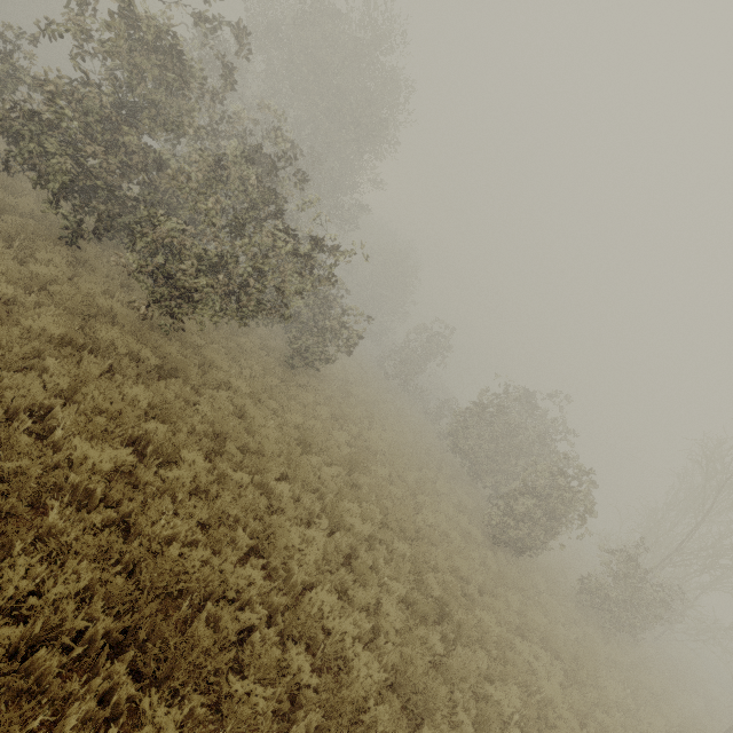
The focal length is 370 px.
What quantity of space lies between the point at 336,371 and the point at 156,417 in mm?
13809

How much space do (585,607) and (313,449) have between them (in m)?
14.3

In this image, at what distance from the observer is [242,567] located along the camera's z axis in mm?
5297

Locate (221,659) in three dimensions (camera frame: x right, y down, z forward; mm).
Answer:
(-1547, 3125, 3914)

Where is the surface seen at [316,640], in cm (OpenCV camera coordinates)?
(-73, 405, 541)

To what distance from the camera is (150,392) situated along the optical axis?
23.6 ft

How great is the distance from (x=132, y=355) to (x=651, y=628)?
21.8 meters

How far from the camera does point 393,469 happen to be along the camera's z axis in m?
13.8

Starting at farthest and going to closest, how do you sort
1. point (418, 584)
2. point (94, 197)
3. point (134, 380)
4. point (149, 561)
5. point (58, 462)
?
point (94, 197), point (418, 584), point (134, 380), point (58, 462), point (149, 561)

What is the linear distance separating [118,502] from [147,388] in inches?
102

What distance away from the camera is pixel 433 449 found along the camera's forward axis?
69.5ft

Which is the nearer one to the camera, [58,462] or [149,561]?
[149,561]

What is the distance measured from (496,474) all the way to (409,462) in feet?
19.1

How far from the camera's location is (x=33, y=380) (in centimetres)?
573

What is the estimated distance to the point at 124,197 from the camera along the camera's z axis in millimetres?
10805

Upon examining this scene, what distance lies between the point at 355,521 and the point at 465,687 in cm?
345

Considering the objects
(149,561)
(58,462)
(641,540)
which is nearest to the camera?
(149,561)

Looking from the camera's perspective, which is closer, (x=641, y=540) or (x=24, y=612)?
(x=24, y=612)

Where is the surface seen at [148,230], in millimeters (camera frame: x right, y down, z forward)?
(-5032, -3130, 8453)

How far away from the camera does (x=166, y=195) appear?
12344 mm

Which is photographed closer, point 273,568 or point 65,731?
point 65,731

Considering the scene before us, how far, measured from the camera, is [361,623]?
236 inches
